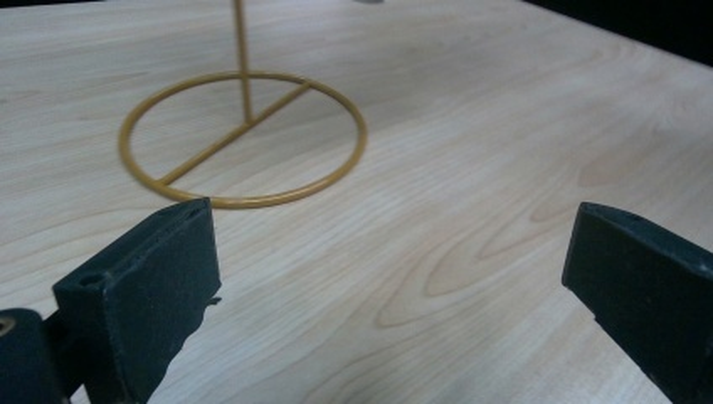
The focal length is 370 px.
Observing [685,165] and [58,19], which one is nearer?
[685,165]

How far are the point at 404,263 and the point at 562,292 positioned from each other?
78mm

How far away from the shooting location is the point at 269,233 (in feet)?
0.616

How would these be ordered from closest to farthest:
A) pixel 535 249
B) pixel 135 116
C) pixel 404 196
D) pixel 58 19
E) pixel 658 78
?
pixel 535 249 → pixel 404 196 → pixel 135 116 → pixel 58 19 → pixel 658 78

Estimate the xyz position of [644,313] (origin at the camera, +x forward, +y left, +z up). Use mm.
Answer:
(68, -54, -21)

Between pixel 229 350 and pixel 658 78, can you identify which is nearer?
pixel 229 350

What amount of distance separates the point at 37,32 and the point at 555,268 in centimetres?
46.4

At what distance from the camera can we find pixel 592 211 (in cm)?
7.9

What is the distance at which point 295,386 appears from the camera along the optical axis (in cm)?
13.5

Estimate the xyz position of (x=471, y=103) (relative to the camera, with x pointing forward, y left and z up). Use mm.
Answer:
(312, -98, 85)

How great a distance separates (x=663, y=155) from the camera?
0.282m

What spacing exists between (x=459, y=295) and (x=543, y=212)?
88 mm

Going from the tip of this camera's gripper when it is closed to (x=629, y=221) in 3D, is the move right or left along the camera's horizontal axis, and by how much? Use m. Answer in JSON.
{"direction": "right", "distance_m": 0.046}

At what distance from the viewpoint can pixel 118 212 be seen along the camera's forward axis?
18.8 centimetres

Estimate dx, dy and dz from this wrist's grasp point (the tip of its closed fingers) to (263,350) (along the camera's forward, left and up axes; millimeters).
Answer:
(30, 46, -51)

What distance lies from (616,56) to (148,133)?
514 millimetres

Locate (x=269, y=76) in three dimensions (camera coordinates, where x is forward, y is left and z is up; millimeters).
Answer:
(309, 74, 107)

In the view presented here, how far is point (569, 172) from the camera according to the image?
0.252 metres

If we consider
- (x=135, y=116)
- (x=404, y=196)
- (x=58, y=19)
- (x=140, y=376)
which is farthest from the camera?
(x=58, y=19)

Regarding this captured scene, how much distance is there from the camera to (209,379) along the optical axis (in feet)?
0.440

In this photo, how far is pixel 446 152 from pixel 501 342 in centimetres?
13.8

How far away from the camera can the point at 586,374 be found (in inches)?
5.86

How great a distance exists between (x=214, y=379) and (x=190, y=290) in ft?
0.238

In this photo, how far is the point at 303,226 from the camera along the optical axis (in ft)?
0.633

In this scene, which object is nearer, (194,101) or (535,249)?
(535,249)

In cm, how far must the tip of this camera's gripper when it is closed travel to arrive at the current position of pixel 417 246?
8.1

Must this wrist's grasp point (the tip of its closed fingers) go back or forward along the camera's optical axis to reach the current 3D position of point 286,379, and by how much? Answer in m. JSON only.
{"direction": "forward", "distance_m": 0.023}
